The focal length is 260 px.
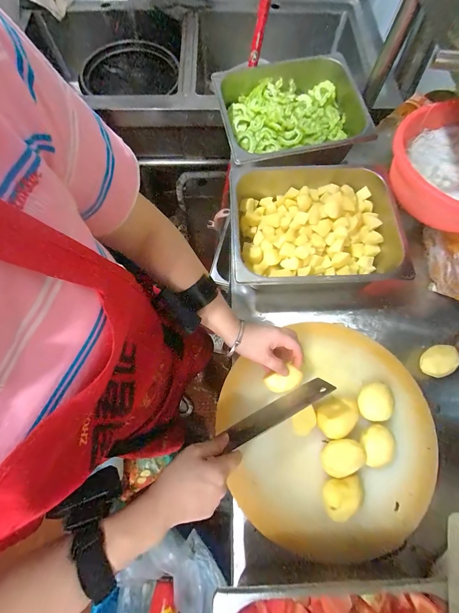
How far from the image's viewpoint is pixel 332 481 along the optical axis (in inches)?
14.75

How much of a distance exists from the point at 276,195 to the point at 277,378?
1.255ft

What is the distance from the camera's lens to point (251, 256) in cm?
51.4

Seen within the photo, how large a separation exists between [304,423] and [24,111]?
0.45 meters

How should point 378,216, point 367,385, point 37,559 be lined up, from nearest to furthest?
point 37,559 < point 367,385 < point 378,216

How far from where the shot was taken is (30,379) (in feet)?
0.55

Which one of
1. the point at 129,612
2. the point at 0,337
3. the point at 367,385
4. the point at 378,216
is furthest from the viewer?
the point at 129,612

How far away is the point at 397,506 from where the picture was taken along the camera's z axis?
37.5 cm

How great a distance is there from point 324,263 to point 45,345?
0.47 metres

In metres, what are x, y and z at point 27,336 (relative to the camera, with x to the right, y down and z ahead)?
(-0.124, 0.019, 0.162)

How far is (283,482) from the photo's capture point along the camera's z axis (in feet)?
1.26

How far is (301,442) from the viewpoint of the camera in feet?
1.33

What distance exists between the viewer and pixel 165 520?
0.890ft

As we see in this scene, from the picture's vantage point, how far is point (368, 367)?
16.90 inches

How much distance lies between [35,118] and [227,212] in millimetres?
552

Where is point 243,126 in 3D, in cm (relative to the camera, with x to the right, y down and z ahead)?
(3.3, -41.4, 60.7)

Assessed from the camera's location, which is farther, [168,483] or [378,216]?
[378,216]

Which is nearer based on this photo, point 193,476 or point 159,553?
point 193,476

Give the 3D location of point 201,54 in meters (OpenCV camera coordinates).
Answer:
(-0.113, -1.035, 1.081)

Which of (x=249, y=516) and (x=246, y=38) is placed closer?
(x=249, y=516)

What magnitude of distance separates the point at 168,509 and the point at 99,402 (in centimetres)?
13.4

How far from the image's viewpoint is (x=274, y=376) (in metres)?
0.42

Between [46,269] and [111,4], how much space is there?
1362 millimetres
